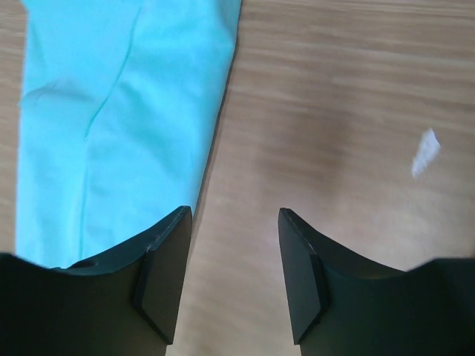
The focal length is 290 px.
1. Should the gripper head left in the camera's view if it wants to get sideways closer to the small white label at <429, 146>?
No.
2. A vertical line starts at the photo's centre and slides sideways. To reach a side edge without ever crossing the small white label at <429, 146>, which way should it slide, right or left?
Left.
